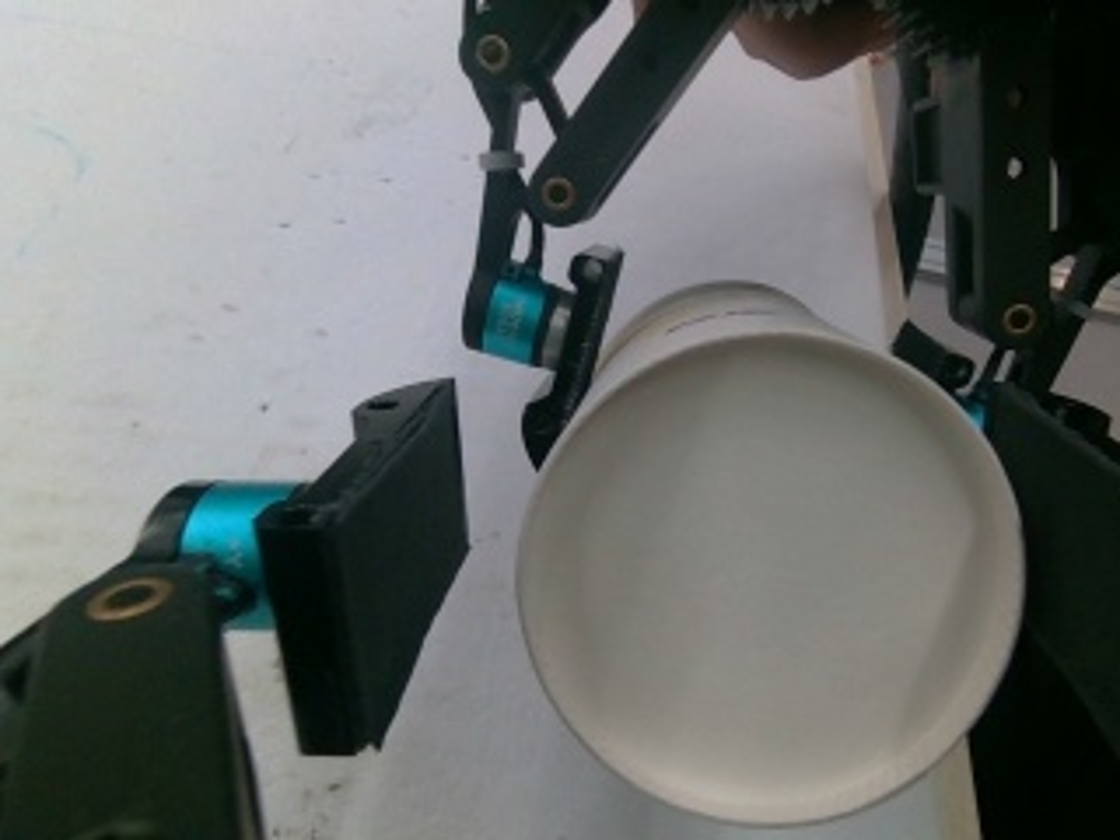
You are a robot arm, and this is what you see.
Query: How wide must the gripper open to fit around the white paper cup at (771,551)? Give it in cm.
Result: The white paper cup at (771,551): about 5.3cm.
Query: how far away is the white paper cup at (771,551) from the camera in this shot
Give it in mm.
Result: Roughly 80mm.
